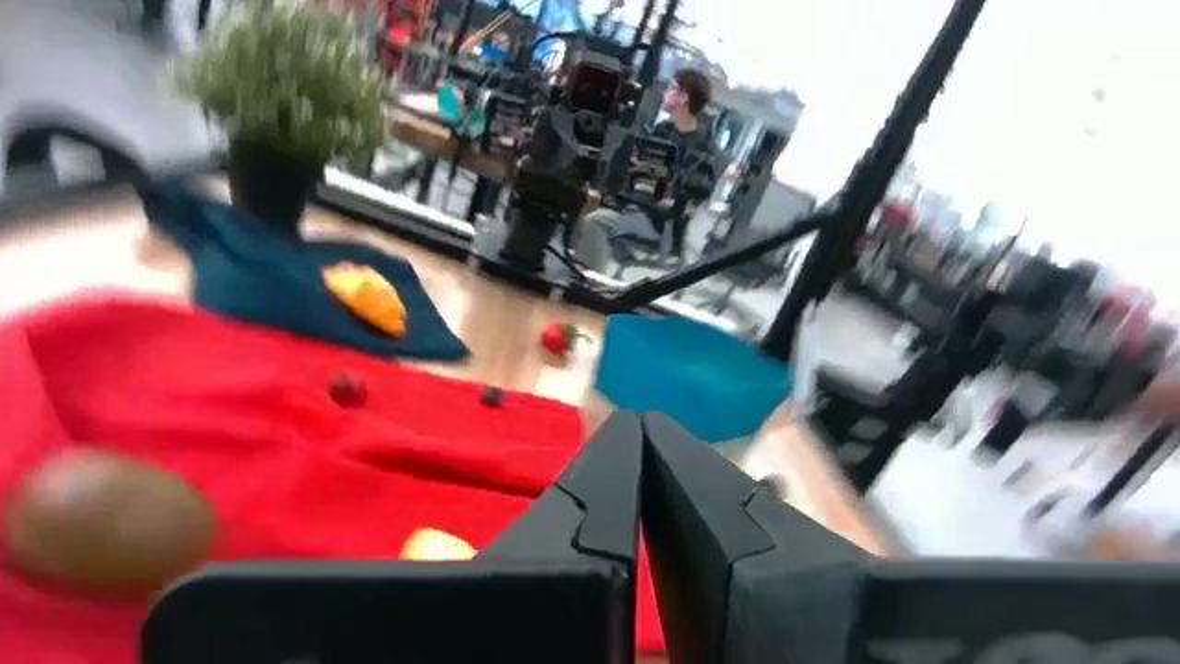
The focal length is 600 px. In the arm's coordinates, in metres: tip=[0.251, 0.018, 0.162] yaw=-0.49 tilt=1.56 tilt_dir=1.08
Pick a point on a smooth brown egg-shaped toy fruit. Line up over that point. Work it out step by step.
Smooth brown egg-shaped toy fruit: at (113, 524)
Going straight down, the gripper lands: below the picture
Offset right in the picture ~ -0.132 m
Offset up in the picture ~ 0.078 m
Picture right, in the arm's axes = (cos(yaw), sin(yaw)) = (cos(-0.49), sin(-0.49)) = (0.882, -0.471)
Picture up, in the arm's axes = (-sin(yaw), cos(yaw)) = (0.471, 0.882)
Move = offset right * picture right + offset up * picture up = -0.132 * (0.882, -0.471) + 0.078 * (0.471, 0.882) = (-0.080, 0.131) m
New position = tip + move = (0.251, 0.018) + (-0.080, 0.131) = (0.171, 0.149) m
Length of the move = sqrt((-0.080)**2 + 0.131**2) = 0.153 m
Lined up to begin with (within 0.02 m)? 0.153 >= 0.02, so no
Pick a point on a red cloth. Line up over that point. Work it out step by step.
Red cloth: at (137, 377)
Going straight down, the gripper lands: below the picture
Offset right in the picture ~ -0.213 m
Offset up in the picture ~ 0.212 m
Picture right, in the arm's axes = (cos(yaw), sin(yaw)) = (cos(-0.49), sin(-0.49)) = (0.882, -0.471)
Picture up, in the arm's axes = (-sin(yaw), cos(yaw)) = (0.471, 0.882)
Move = offset right * picture right + offset up * picture up = -0.213 * (0.882, -0.471) + 0.212 * (0.471, 0.882) = (-0.088, 0.287) m
New position = tip + move = (0.251, 0.018) + (-0.088, 0.287) = (0.163, 0.305) m
Length of the move = sqrt((-0.088)**2 + 0.287**2) = 0.300 m
Lined up to begin with (within 0.02 m)? 0.300 >= 0.02, so no
